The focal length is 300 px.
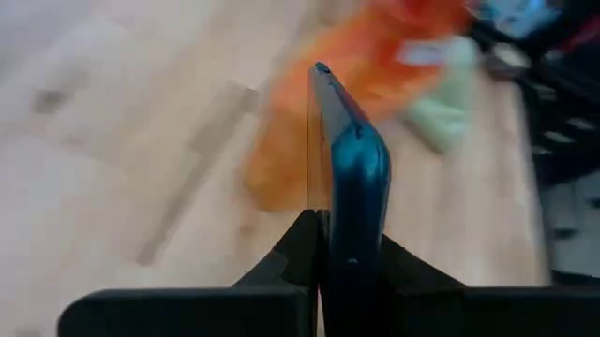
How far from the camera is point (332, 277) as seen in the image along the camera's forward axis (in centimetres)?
6.1

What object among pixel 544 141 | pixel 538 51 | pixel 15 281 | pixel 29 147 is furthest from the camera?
pixel 544 141

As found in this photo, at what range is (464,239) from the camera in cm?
31.8

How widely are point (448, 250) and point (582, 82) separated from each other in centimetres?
51.7

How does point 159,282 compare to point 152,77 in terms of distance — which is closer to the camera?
point 159,282

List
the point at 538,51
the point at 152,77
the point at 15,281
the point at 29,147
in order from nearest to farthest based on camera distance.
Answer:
the point at 15,281, the point at 29,147, the point at 152,77, the point at 538,51

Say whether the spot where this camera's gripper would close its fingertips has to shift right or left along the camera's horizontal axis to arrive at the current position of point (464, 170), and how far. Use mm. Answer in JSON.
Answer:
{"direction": "right", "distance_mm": 188}

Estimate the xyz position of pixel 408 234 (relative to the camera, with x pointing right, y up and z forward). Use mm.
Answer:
(104, -62, 298)

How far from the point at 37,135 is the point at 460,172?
418 mm

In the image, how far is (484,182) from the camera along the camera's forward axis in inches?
14.67

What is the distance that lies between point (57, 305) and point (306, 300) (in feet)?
0.736

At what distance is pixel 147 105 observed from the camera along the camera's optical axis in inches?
10.63

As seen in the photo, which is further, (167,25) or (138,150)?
(167,25)

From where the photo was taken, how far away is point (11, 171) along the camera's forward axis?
0.211 metres

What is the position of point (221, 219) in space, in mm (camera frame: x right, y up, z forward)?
(-65, -38, 244)

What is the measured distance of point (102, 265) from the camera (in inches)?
7.97

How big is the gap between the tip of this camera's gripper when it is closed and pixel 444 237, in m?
0.248

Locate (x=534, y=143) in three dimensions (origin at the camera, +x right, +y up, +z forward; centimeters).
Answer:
(35.2, 4.3, 45.6)

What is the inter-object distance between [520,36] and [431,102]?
1.115 ft

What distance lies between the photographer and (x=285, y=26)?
0.387 metres

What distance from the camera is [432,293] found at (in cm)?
4.1

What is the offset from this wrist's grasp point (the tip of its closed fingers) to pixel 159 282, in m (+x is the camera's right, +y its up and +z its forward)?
(-0.109, -0.058, 0.099)

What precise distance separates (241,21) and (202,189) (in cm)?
22.7

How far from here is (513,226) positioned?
1.157ft

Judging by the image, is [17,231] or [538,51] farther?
[538,51]

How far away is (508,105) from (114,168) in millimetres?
547

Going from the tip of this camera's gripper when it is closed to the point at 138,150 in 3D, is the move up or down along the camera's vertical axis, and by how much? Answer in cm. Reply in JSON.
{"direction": "up", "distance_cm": 3.7}
